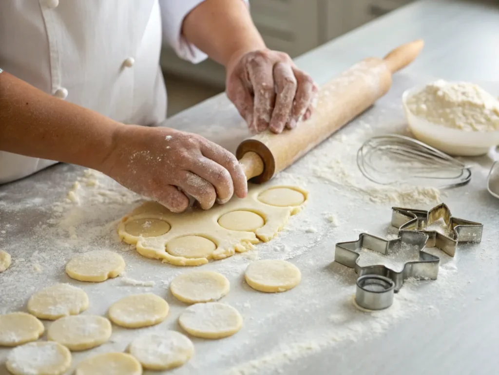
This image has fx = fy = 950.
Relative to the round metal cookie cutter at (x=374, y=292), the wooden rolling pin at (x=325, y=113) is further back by 331 millimetres.
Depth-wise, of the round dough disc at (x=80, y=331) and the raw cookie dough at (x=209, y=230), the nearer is the round dough disc.
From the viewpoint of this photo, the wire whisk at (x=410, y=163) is 1261 millimetres away.
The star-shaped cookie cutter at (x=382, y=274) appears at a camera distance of 1004 millimetres.
